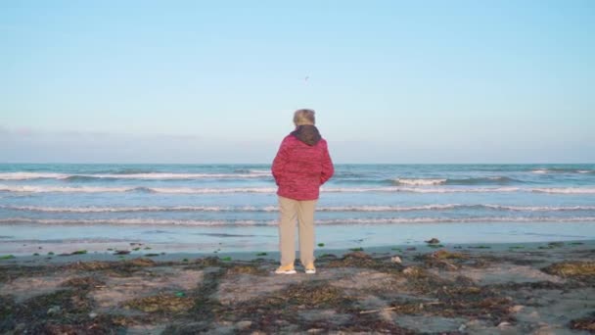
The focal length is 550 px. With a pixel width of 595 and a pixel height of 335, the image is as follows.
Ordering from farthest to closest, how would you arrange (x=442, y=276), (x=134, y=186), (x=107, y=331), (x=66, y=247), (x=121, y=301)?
(x=134, y=186) > (x=66, y=247) > (x=442, y=276) > (x=121, y=301) > (x=107, y=331)

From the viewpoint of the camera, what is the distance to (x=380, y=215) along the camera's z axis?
1599 cm

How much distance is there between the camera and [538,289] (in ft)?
17.9

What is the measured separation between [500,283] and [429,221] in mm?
8898

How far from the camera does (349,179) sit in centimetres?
3616

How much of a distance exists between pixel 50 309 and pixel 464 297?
3.66 metres

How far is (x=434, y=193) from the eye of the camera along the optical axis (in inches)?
978

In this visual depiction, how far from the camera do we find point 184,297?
202 inches

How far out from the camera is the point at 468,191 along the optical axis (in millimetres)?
26578

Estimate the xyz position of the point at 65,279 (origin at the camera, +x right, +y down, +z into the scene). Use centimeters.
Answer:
(-249, 120, 592)

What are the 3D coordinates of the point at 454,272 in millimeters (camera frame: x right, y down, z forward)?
(1824, 1222, 6410)

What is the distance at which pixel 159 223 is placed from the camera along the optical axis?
46.6 ft

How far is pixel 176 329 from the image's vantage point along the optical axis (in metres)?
4.05

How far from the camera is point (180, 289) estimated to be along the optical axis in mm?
5566

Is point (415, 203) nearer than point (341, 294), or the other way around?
point (341, 294)

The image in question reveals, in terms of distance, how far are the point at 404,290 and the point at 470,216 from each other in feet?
35.5

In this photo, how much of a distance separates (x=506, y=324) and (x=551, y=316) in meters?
0.53

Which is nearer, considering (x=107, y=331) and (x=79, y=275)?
(x=107, y=331)

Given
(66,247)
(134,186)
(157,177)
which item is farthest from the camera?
(157,177)

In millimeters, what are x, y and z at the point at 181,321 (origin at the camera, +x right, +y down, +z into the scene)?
(-898, 1193, 4273)

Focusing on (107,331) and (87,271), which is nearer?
(107,331)

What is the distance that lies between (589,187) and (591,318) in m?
28.5

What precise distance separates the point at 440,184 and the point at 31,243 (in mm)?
26461
